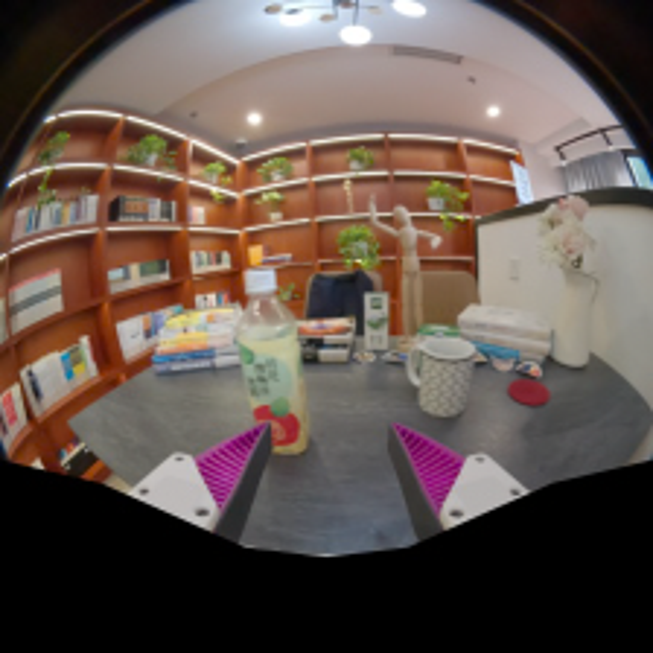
I want to know how far point [257, 208] is from the camera. Answer: The camera is separated from point [257, 208] by 8.6ft.
I want to know how far the grey table at [351, 497] is from the camera. Answer: The camera is separated from the grey table at [351, 497] by 0.7ft.
I want to know how far point [290, 301] is from the camera. Answer: The camera is separated from point [290, 301] by 9.1ft.
I want to know how far point [260, 155] is from the camera. Answer: The camera is separated from point [260, 155] by 7.4ft.
I want to know how far point [185, 295] is from the camera. Answer: The camera is separated from point [185, 295] by 6.5ft.
